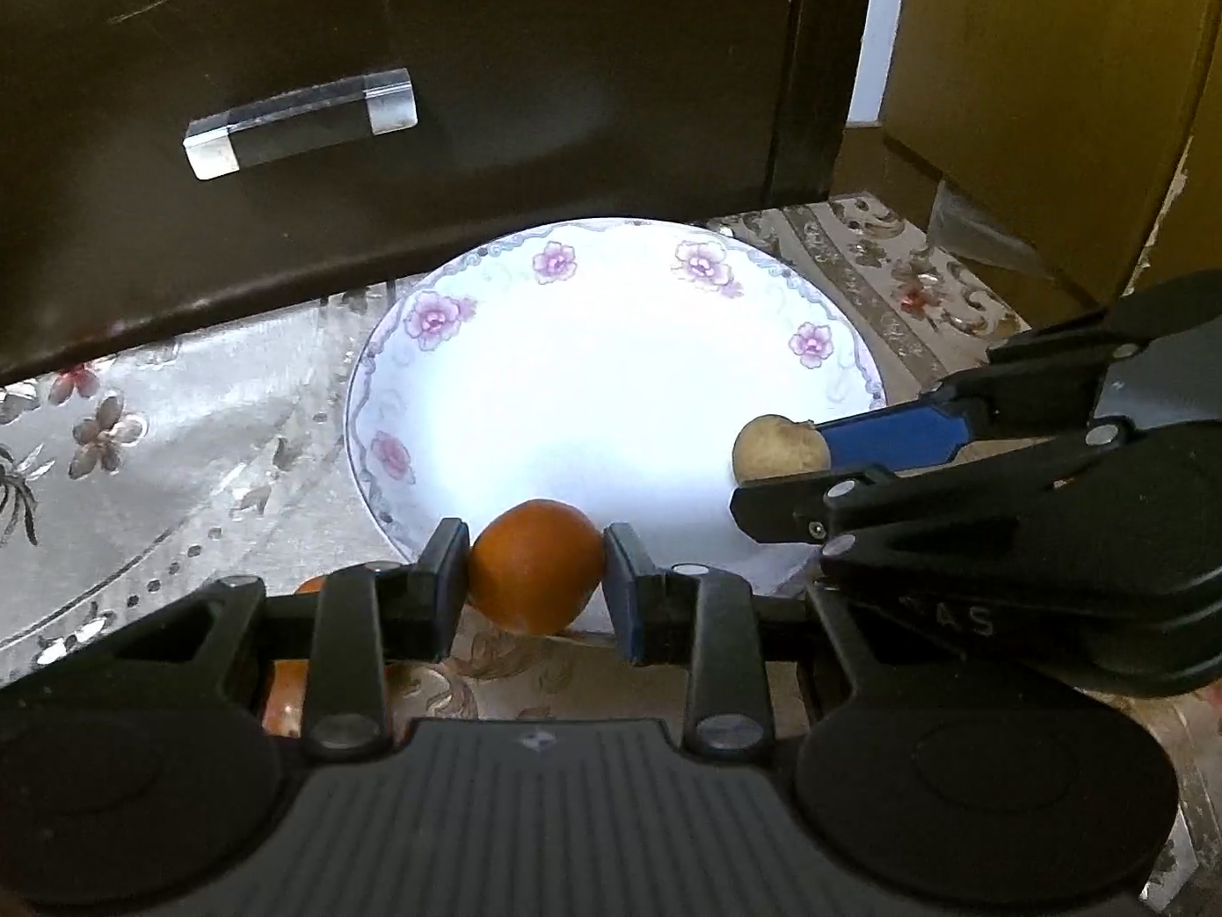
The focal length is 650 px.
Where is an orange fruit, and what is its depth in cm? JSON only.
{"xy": [534, 565], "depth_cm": 13.4}
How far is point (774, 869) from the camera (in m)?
0.038
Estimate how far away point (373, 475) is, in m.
0.193
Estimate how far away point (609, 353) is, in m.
0.253
